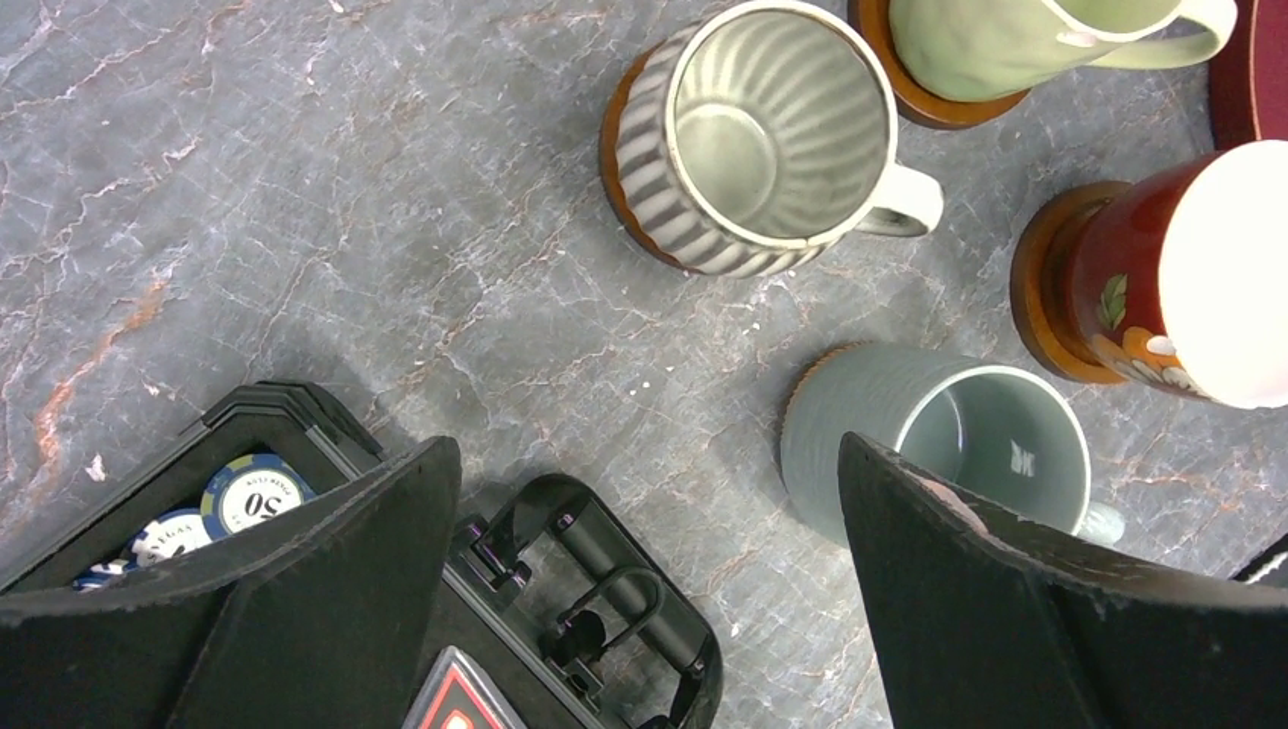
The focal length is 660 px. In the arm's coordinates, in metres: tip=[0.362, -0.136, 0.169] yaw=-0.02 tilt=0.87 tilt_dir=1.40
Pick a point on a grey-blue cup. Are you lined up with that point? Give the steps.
Grey-blue cup: pixel (972, 416)
Where the gripper would land, going straight down: (588, 398)
Offset right in the image ≈ 0.183 m
Offset up in the image ≈ -0.011 m
Image right, in the arm's axes = (cos(yaw), sin(yaw)) = (cos(-0.02), sin(-0.02)) = (1.000, -0.020)
Image up, in the arm's axes = (-sin(yaw), cos(yaw)) = (0.020, 1.000)
Move = offset right · image right + offset up · image up = 0.183 · (1.000, -0.020) + (-0.011) · (0.020, 1.000) = (0.183, -0.015) m
Goal = tip + move = (0.362, -0.136) + (0.183, -0.015) = (0.545, -0.151) m
Distance to move = √(0.183² + (-0.015)²) = 0.184 m
Lined up (within 0.02 m)? 0.184 ≥ 0.02, so no
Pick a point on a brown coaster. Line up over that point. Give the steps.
Brown coaster: pixel (936, 113)
Where the gripper would land, going straight down: (588, 398)
Offset right in the image ≈ 0.170 m
Offset up in the image ≈ 0.137 m
Image right, in the arm's axes = (cos(yaw), sin(yaw)) = (cos(-0.02), sin(-0.02)) = (1.000, -0.020)
Image up, in the arm's axes = (-sin(yaw), cos(yaw)) = (0.020, 1.000)
Move = offset right · image right + offset up · image up = 0.170 · (1.000, -0.020) + 0.137 · (0.020, 1.000) = (0.173, 0.134) m
Goal = tip + move = (0.362, -0.136) + (0.173, 0.134) = (0.535, -0.002) m
Distance to move = √(0.173² + 0.134²) = 0.219 m
Lined up already (within 0.02 m)? 0.219 ≥ 0.02, so no
